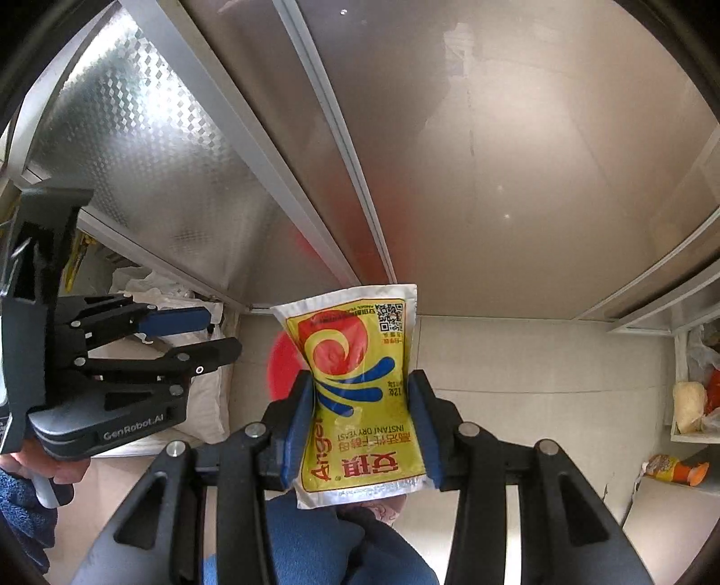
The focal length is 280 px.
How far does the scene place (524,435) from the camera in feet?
1.51

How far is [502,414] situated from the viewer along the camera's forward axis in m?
0.48

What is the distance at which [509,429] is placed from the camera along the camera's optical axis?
47.3cm

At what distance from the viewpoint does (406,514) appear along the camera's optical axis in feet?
1.57

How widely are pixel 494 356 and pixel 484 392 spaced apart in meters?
0.08

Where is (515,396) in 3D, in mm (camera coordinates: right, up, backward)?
(318, -184, -487)

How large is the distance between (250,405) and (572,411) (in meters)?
0.74

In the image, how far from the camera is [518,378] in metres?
0.50

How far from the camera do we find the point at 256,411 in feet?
1.91

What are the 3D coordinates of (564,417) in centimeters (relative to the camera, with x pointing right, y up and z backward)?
(44.0, -23.9, -44.5)

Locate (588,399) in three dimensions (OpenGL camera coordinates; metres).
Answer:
(0.510, -0.207, -0.439)

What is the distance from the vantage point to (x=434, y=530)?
0.45m

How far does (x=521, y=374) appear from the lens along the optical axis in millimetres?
497

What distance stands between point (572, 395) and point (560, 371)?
66 millimetres

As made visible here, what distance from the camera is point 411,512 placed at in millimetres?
478
